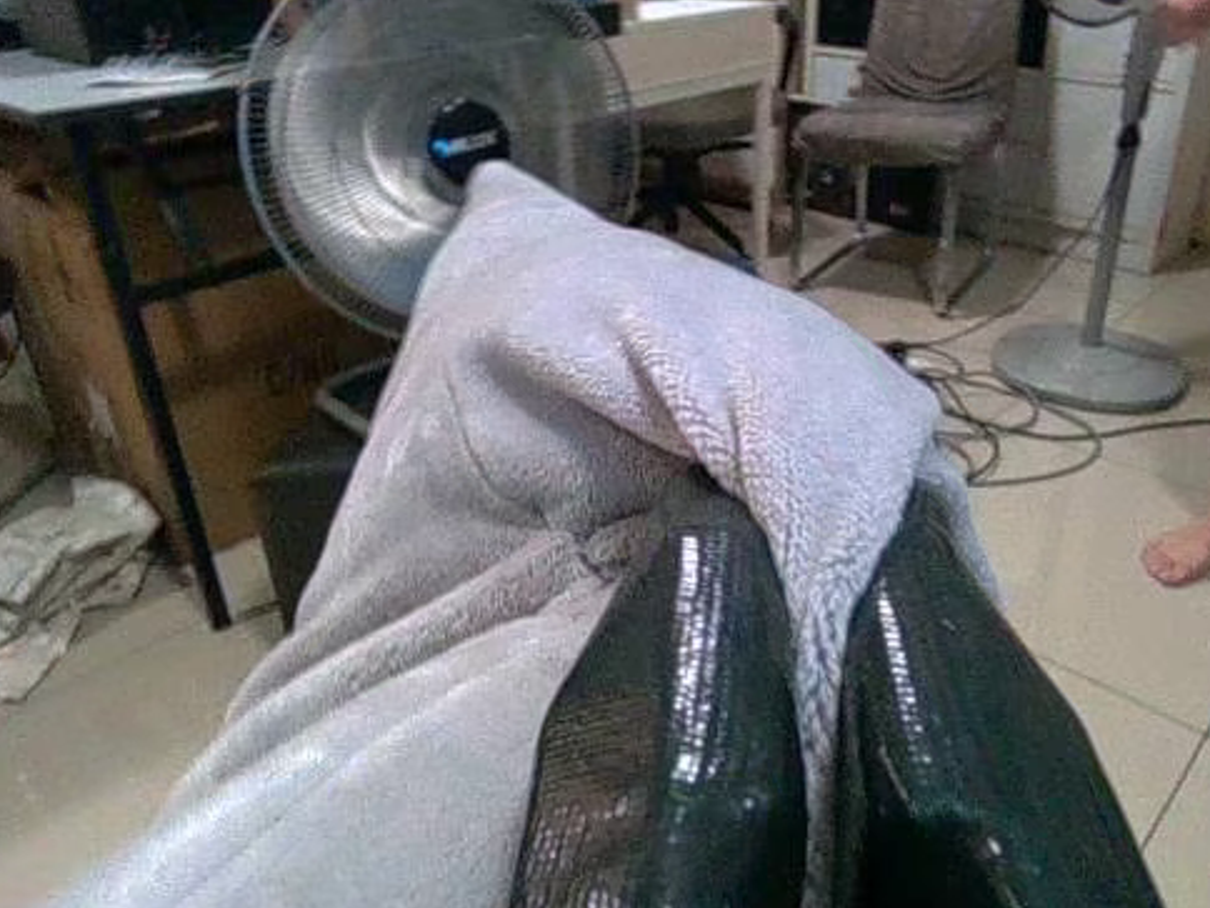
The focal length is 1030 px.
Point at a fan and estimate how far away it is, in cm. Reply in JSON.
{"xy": [423, 58], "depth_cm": 103.6}
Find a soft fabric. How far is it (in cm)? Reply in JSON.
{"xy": [583, 361], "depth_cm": 10.8}
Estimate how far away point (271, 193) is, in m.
0.983
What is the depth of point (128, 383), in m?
1.228
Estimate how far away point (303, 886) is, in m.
0.066
